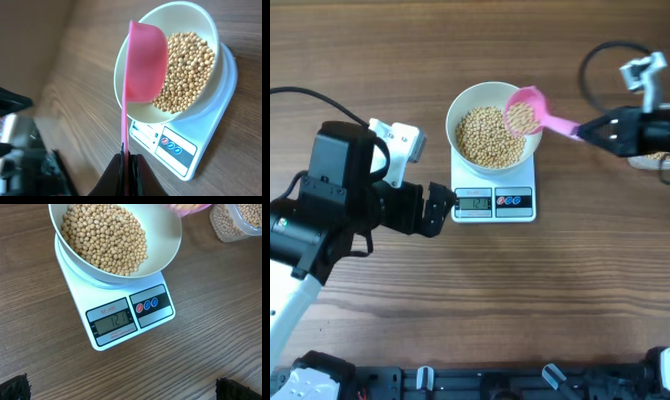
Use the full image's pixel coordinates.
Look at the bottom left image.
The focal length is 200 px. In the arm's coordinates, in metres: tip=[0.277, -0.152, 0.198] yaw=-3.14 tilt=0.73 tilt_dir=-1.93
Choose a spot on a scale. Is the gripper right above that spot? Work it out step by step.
Scale: pixel (78, 291)
Where the gripper would land: (83, 369)
Gap right in the picture: about -0.016 m
Gap up in the picture: about 0.108 m
Picture right, in the arm's axes = (cos(yaw), sin(yaw)) = (cos(-3.14), sin(-3.14)) = (-1.000, -0.002)
Picture up, in the arm's axes = (-sin(yaw), cos(yaw)) = (0.002, -1.000)
Move = gap right * picture right + gap up * picture up = -0.016 * (-1.000, -0.002) + 0.108 * (0.002, -1.000) = (0.016, -0.108) m
Target = tip + move = (0.277, -0.152) + (0.016, -0.108) = (0.293, -0.260) m
Length of the move = sqrt(0.016^2 + (-0.108)^2) = 0.109 m
Lined up (within 0.02 m)? 0.109 >= 0.02, so no
